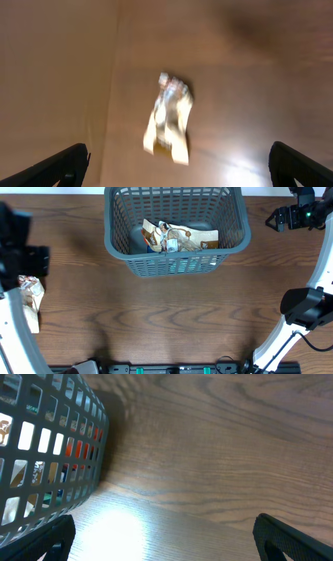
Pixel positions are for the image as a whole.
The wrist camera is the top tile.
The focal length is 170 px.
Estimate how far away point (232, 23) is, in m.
0.44
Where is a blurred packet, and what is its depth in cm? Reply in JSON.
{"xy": [169, 122], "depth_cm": 44.7}
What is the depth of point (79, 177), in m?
0.09
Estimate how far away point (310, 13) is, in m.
0.37
